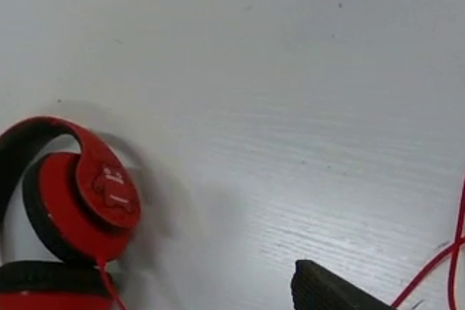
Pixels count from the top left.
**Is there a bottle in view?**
No.

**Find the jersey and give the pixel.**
I can't find the jersey in this picture.

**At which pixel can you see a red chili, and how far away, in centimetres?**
I'd need a view that shows the red chili, and this one doesn't.

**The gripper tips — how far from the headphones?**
Estimated at 24.3 centimetres.

